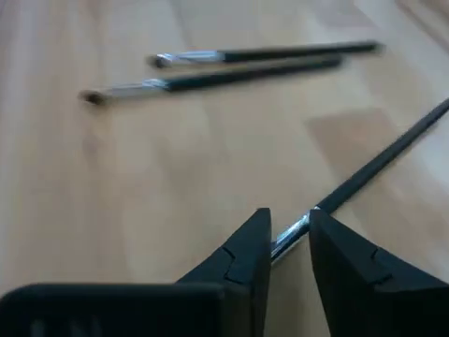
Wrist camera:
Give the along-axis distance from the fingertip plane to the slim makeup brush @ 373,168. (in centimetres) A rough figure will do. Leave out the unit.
3

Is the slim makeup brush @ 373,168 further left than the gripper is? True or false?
False.

